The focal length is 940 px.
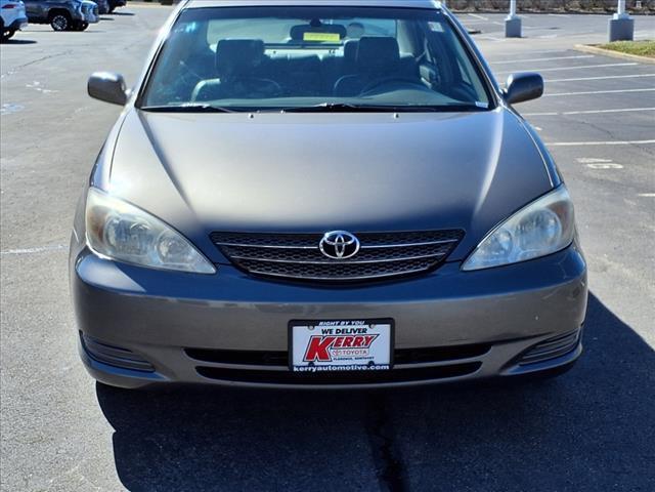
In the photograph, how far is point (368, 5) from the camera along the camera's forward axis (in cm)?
492

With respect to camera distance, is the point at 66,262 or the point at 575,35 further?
the point at 575,35

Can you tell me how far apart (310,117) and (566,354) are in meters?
1.52

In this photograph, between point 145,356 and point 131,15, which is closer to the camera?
point 145,356

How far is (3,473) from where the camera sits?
322 centimetres

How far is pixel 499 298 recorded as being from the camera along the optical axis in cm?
308

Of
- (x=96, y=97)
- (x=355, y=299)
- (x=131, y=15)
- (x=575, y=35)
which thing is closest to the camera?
(x=355, y=299)

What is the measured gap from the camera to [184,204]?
10.6 ft

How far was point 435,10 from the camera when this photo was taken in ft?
16.4

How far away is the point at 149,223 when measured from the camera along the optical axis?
321cm

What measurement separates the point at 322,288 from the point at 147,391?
0.74 metres

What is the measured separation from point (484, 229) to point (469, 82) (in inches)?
61.9

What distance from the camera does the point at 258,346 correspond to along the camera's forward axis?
3.05 metres

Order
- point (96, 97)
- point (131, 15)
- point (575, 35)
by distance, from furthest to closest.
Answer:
point (131, 15) > point (575, 35) > point (96, 97)

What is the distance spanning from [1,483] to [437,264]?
164cm

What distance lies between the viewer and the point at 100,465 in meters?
3.26

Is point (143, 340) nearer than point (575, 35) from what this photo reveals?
Yes

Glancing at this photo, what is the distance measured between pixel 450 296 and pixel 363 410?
32.2 inches

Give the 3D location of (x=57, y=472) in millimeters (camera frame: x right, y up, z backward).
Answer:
(-928, -777, -3227)

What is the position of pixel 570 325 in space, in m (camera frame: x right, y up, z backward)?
(0.85, -0.28, -3.27)

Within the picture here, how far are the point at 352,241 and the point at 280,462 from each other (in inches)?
32.6

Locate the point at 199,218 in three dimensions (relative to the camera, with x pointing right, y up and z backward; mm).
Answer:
(-437, 92, -3186)

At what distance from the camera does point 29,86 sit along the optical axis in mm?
15133
